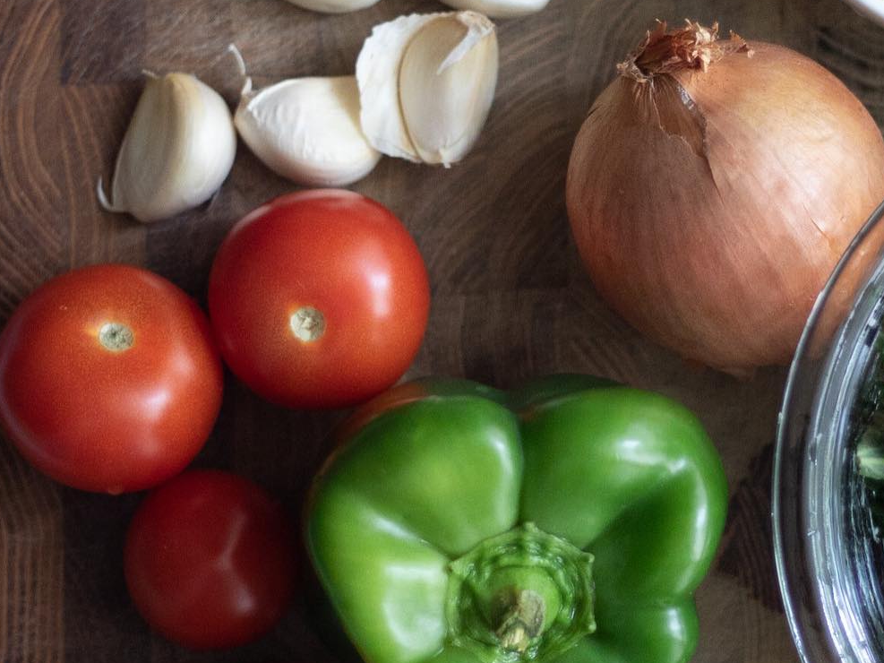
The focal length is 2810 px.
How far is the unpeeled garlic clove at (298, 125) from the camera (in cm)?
64.4
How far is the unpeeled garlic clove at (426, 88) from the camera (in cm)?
64.5
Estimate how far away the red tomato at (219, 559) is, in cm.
63.0
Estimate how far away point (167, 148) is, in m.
0.65
